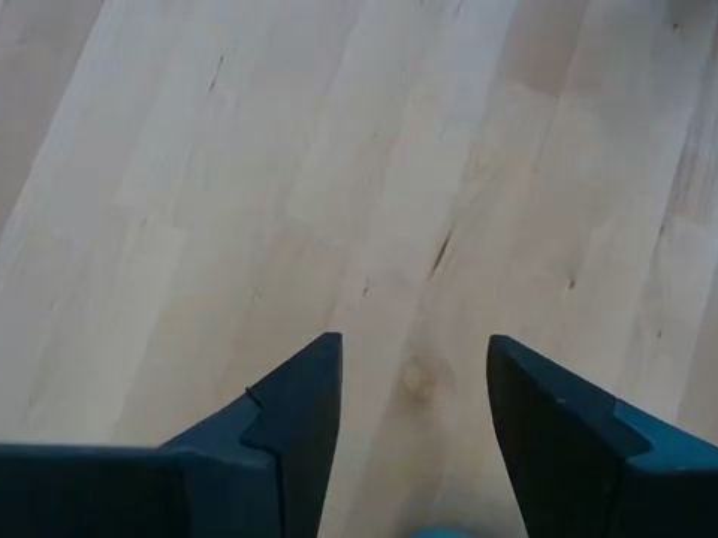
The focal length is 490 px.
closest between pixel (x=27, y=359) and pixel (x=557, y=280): Pixel (x=27, y=359).
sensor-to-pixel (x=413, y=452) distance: 11 inches.
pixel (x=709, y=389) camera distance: 13 inches.
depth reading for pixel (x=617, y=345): 12 inches.
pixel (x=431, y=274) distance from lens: 12 inches.
